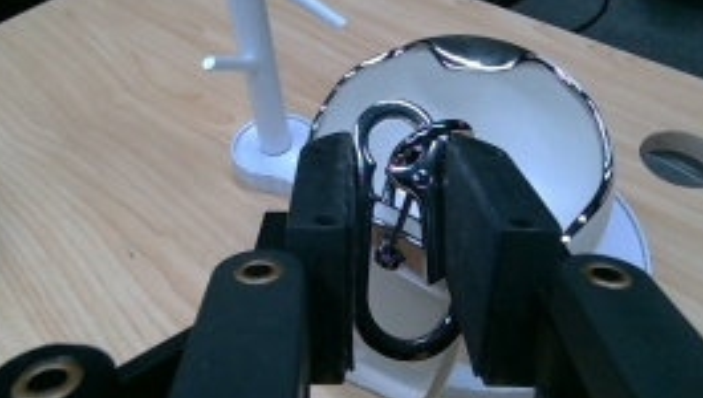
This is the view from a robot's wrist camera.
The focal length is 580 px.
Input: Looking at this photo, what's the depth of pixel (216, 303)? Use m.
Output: Roughly 0.066 m.
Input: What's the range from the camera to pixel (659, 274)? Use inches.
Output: Pixel (659, 274) sits about 11.9 in away.
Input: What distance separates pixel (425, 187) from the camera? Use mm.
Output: 110 mm from the camera.
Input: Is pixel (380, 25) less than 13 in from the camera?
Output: No
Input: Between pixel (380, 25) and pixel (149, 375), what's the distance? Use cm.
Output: Roughly 44.1 cm in a straight line.
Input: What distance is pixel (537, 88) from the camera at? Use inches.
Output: It's about 10.3 in away.
